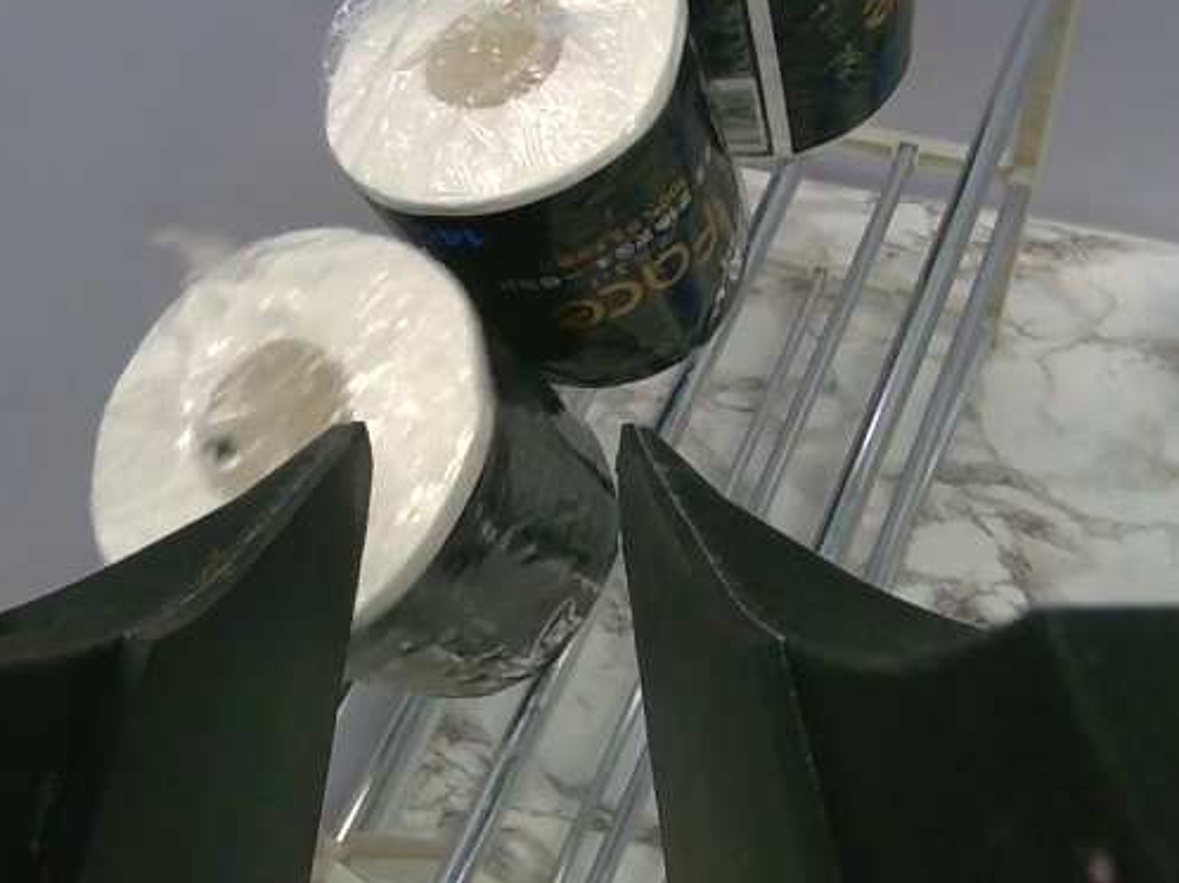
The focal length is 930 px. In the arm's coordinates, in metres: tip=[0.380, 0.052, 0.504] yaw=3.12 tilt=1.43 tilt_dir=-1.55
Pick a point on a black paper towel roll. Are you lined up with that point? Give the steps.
Black paper towel roll: at (517, 114)
Going straight down, the gripper lands at: (758, 772)
Gap right in the image: about -0.003 m
Gap up in the image: about 0.099 m
Image right, in the arm's axes = (cos(yaw), sin(yaw)) = (cos(3.12), sin(3.12)) = (-1.000, 0.022)
Image up, in the arm's axes = (-sin(yaw), cos(yaw)) = (-0.022, -1.000)
Move = gap right * image right + gap up * image up = -0.003 * (-1.000, 0.022) + 0.099 * (-0.022, -1.000) = (0.001, -0.099) m
Target = tip + move = (0.380, 0.052) + (0.001, -0.099) = (0.381, -0.047) m
Distance to move = sqrt(0.001^2 + (-0.099)^2) = 0.099 m
Lined up (within 0.02 m)? 0.099 >= 0.02, so no
